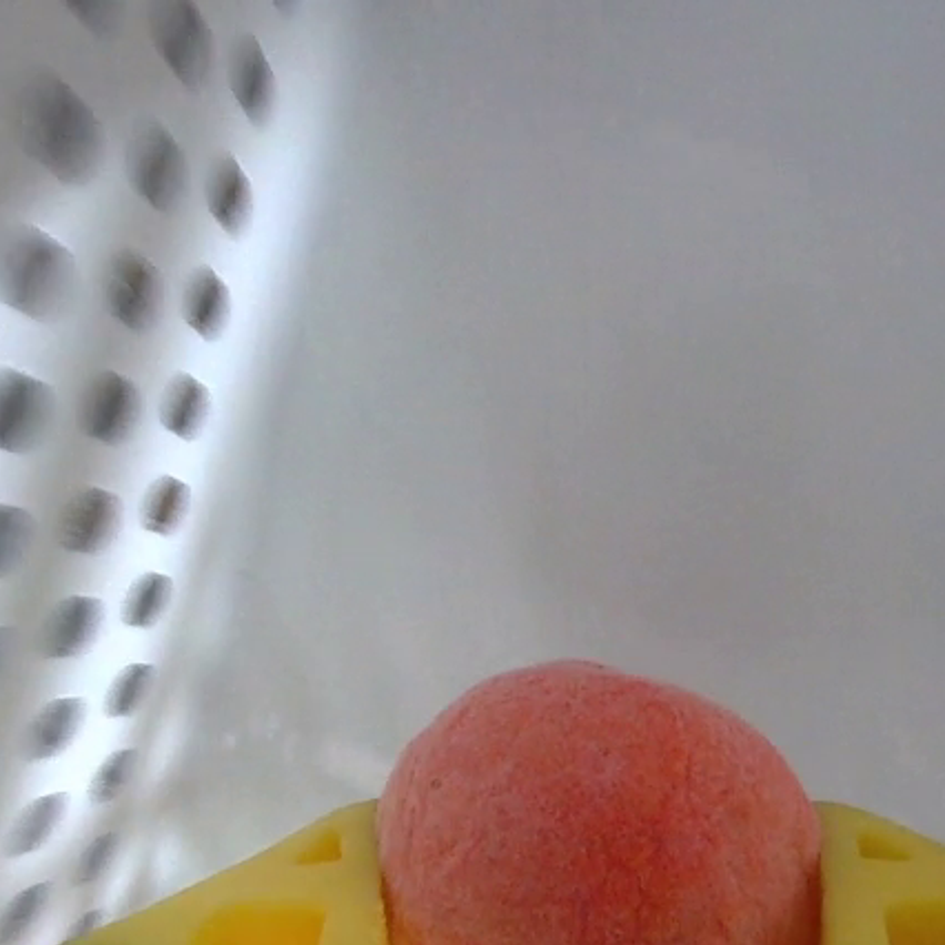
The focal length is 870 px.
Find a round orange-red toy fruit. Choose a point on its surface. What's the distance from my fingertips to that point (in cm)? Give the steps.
Where the fingertips would meet: at (602, 861), depth ≈ 9.3 cm
Round orange-red toy fruit: at (602, 848), depth ≈ 7.2 cm
Forward = object depth − fingertip depth = 7.2 − 9.3 = -2.1 cm
Right of the fingertips ≈ 0.0 cm
Down from the fingertips ≈ -0.9 cm
Total distance = √(forward² + right² + down²) = √((-2.1)² + 0.0² + (-0.9)²) = 2.3 cm
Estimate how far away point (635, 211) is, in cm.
12.4
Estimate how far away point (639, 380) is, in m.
0.129
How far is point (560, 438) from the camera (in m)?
0.132
